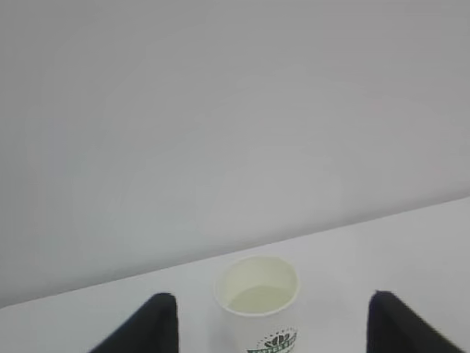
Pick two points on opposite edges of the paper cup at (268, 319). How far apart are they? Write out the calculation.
Real size ~ 6.6 cm
Edge pixels: (225, 319), (296, 320)
Size in the image = sqrt((296 - 225)**2 + (320 - 319)**2) = 71 px
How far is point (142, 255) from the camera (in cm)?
65.2
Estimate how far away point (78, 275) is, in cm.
64.7
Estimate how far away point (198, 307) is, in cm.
57.5
